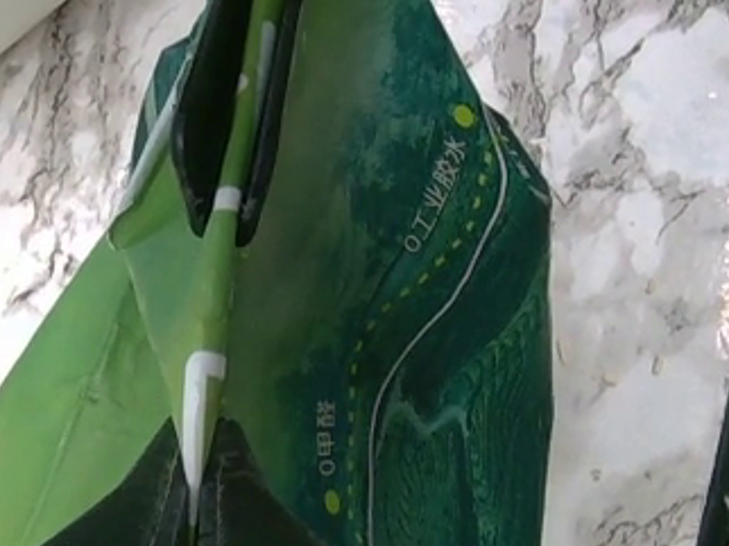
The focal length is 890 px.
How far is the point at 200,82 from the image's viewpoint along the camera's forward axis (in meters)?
0.118

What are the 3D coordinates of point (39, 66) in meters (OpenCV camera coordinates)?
(-0.127, -0.081, 0.340)

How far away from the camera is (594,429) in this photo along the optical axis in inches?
11.32

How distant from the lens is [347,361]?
17.3 cm

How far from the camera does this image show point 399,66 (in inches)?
7.10

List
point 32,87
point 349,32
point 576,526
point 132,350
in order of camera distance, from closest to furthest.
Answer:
point 132,350
point 349,32
point 576,526
point 32,87

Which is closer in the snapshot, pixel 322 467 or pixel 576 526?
pixel 322 467

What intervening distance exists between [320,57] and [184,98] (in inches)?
2.07

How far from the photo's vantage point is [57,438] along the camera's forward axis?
152 millimetres

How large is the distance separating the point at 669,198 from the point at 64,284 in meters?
0.211

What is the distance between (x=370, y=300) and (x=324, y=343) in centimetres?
1.4

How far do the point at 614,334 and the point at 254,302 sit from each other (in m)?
0.172

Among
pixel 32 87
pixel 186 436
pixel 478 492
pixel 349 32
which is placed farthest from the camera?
pixel 32 87

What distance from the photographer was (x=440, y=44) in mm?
186

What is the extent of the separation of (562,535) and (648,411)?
1.85 inches

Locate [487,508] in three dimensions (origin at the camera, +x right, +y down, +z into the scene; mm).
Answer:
(28, 53, 203)

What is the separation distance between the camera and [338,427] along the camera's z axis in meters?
0.170

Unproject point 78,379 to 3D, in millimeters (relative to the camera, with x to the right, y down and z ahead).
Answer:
(-52, 19, 154)

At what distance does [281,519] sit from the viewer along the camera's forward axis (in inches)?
3.90

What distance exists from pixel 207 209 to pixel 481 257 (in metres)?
0.087

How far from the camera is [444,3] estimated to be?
12.70 inches

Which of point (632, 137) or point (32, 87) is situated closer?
point (632, 137)

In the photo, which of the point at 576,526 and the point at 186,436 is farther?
the point at 576,526
